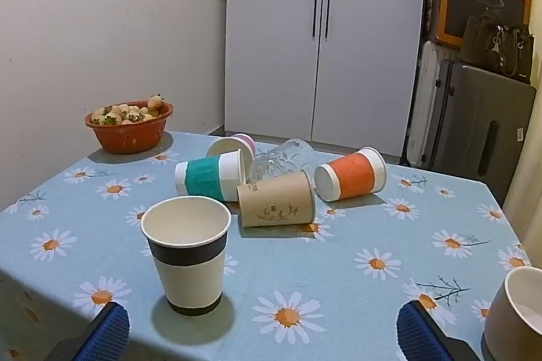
Operator: Someone told to hand over the right one of the cup at (184, 229) and the beige mug at (535, 295), as seen in this photo, gives the cup at (184, 229). Was that wrong?
(1) yes
(2) no
Robot: (1) yes
Operator: The orange bowl at (142, 136) never gets reached by a sideways scan starting at the image centre if the scan goes which way, right or left?
(1) left
(2) right
Robot: (2) right
Operator: With pixel columns counted from the left edge, is the beige mug at (535, 295)'s column minus the centre column negative or positive?
(1) negative
(2) positive
Robot: (2) positive
